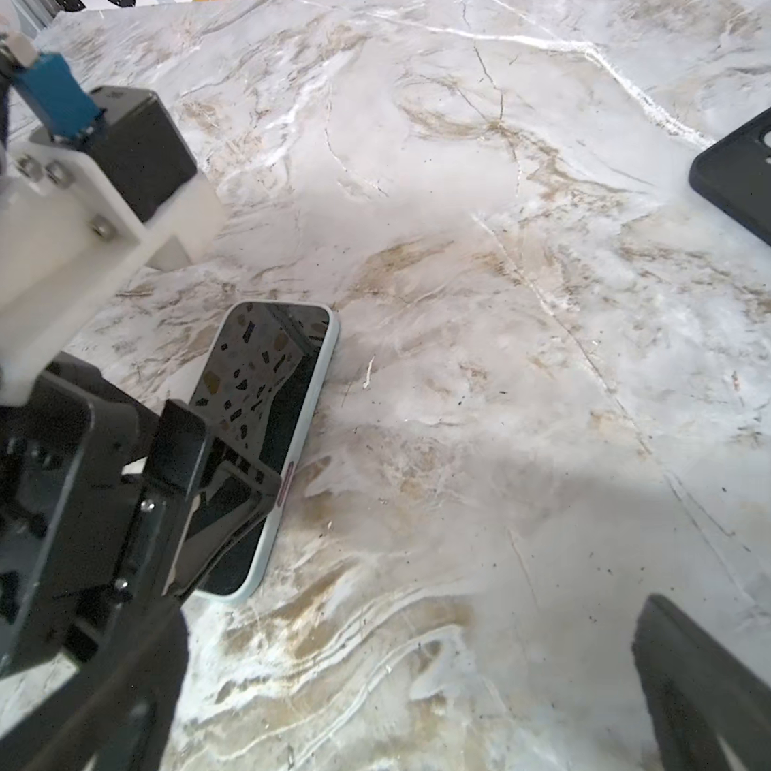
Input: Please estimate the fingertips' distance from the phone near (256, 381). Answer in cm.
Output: 18.5 cm
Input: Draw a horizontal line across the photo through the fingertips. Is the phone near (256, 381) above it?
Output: yes
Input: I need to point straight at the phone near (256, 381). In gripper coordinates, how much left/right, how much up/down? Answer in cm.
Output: 8.4 cm left, 3.7 cm down
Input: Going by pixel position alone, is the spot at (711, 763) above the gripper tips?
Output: no
